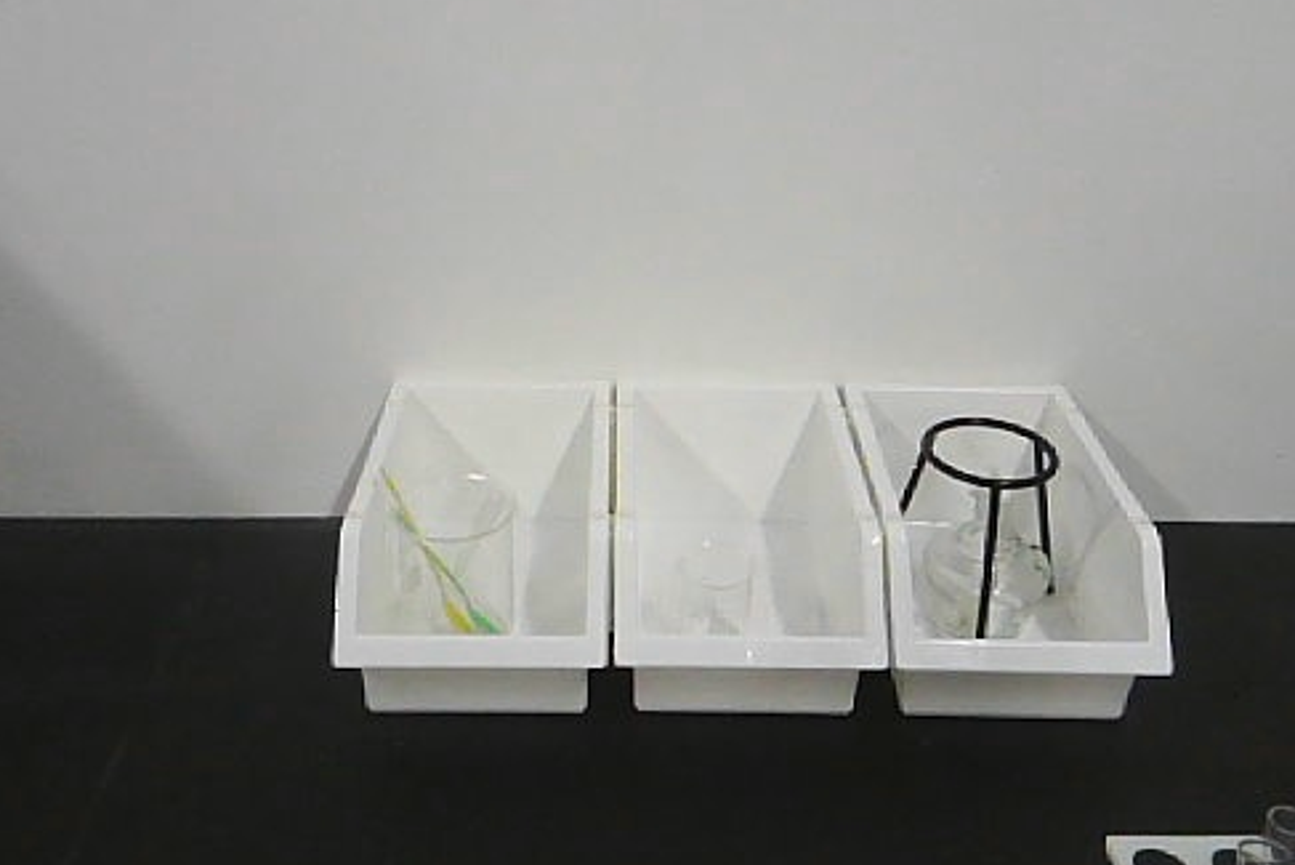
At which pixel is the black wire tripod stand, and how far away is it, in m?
(979, 419), 0.910 m
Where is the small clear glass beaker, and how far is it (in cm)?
(713, 589), 87.5 cm
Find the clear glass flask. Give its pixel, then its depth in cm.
(953, 576), 87.5 cm
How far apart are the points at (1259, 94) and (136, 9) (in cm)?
71.7
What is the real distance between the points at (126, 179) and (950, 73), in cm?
54.1
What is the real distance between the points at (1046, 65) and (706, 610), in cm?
41.2
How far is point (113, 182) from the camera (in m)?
0.87
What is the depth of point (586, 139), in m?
0.85
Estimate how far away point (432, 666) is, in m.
0.74
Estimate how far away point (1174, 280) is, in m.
0.90
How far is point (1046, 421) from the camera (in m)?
0.91
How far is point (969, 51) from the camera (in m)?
0.83
